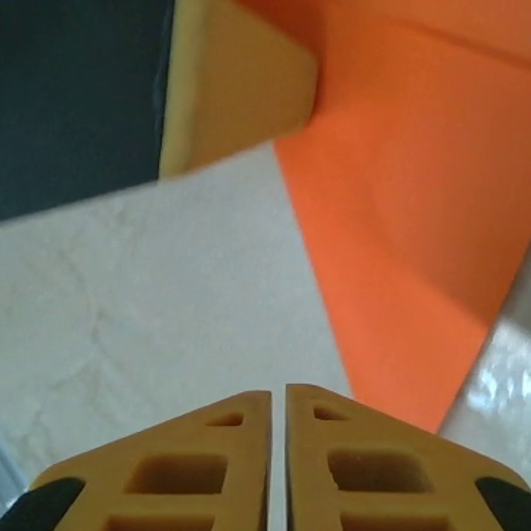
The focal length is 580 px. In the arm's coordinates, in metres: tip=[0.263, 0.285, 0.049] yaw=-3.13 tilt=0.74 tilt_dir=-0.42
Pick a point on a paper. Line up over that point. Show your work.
Paper: at (455, 167)
Going straight down, the gripper lands at: (401, 337)
Gap right in the image ~ 0.010 m
Gap up in the image ~ 0.038 m
Image right, in the arm's axes = (cos(yaw), sin(yaw)) = (cos(-3.13), sin(-3.13)) = (-1.000, -0.012)
Image up, in the arm's axes = (-sin(yaw), cos(yaw)) = (0.012, -1.000)
Move = gap right * image right + gap up * image up = 0.010 * (-1.000, -0.012) + 0.038 * (0.012, -1.000) = (-0.010, -0.038) m
Target = tip + move = (0.263, 0.285) + (-0.010, -0.038) = (0.253, 0.247) m
Distance to move = sqrt((-0.010)**2 + (-0.038)**2) = 0.039 m
Lined up already (within 0.02 m)? 0.039 >= 0.02, so no
